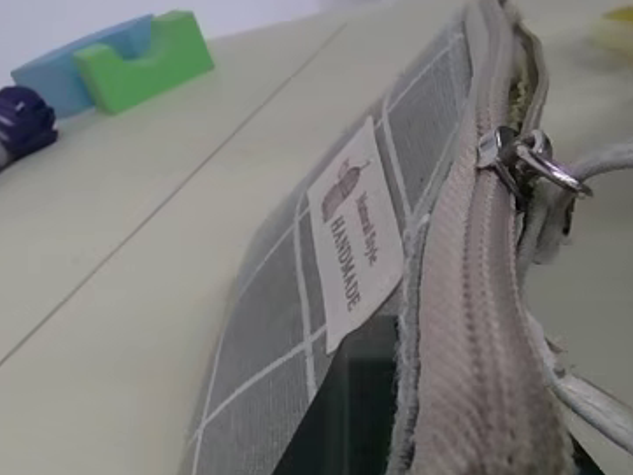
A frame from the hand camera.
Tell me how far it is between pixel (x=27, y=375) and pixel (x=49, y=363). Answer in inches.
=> 0.3
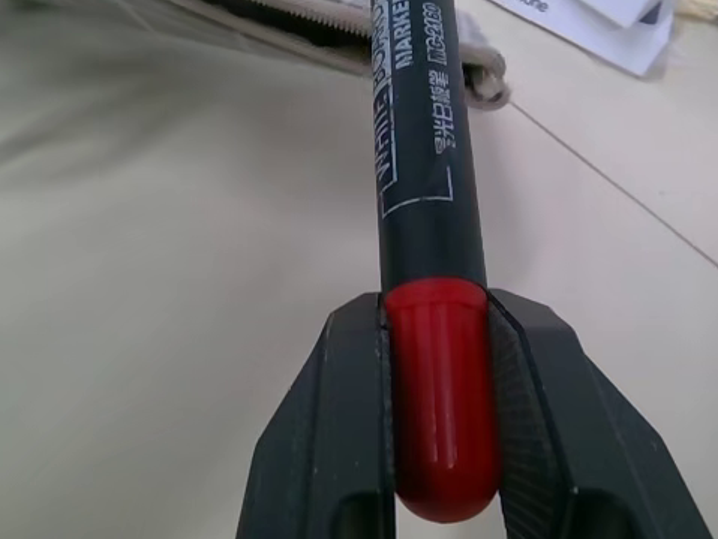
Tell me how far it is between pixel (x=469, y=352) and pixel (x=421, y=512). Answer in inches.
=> 0.9
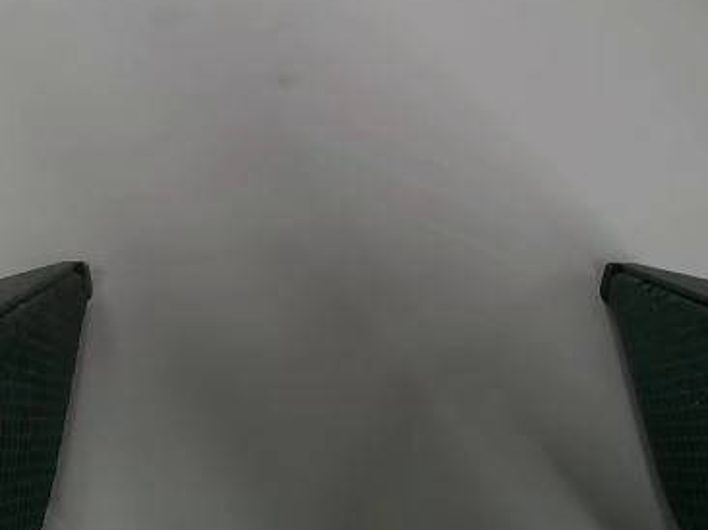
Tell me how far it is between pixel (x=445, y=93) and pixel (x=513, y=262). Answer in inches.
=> 1.1
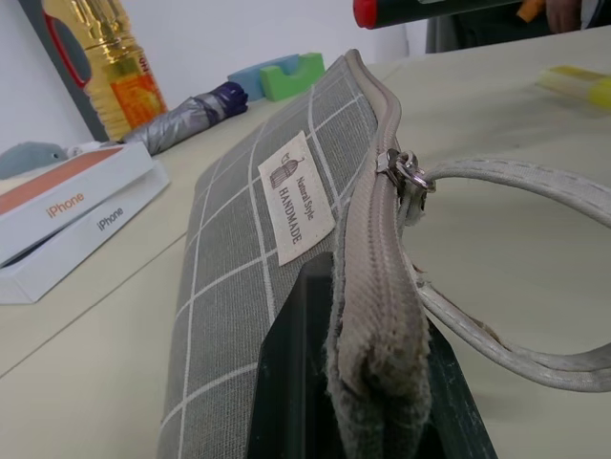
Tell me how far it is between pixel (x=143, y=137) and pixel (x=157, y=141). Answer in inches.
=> 0.7
